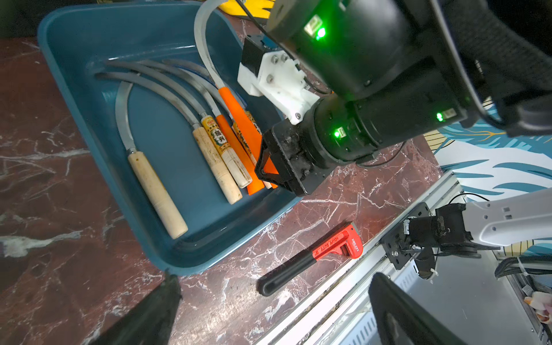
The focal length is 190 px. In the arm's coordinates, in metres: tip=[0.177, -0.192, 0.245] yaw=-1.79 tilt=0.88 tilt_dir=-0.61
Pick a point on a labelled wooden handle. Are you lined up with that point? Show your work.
Labelled wooden handle: at (169, 214)
Going straight down, the gripper lands at: (219, 257)
Offset right in the picture ≈ -0.063 m
Offset up in the picture ≈ 0.049 m
Picture right, in the arm's axes = (cos(yaw), sin(yaw)) = (cos(-1.79), sin(-1.79)) = (-0.217, -0.976)
Picture up, in the arm's axes = (-sin(yaw), cos(yaw)) = (0.976, -0.217)
Move = offset right × picture right + offset up × picture up = -0.063 × (-0.217, -0.976) + 0.049 × (0.976, -0.217) = (0.061, 0.051) m
New position = tip + move = (0.177, -0.192) + (0.061, 0.051) = (0.238, -0.141) m
Length of the move = √(0.061² + 0.051²) = 0.080 m
Lined up (within 0.02 m)? 0.080 ≥ 0.02, so no
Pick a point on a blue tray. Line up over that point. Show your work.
Blue tray: at (85, 35)
Going straight down, the gripper lands at: (219, 257)
Offset right in the picture ≈ -0.198 m
Offset up in the picture ≈ 0.269 m
Picture right, in the arm's axes = (cos(yaw), sin(yaw)) = (cos(-1.79), sin(-1.79)) = (-0.217, -0.976)
Picture up, in the arm's axes = (-sin(yaw), cos(yaw)) = (0.976, -0.217)
Move = offset right × picture right + offset up × picture up = -0.198 × (-0.217, -0.976) + 0.269 × (0.976, -0.217) = (0.306, 0.135) m
New position = tip + move = (0.177, -0.192) + (0.306, 0.135) = (0.483, -0.057) m
Length of the move = √(0.306² + 0.135²) = 0.334 m
Already lined up (within 0.02 m)? 0.334 ≥ 0.02, so no
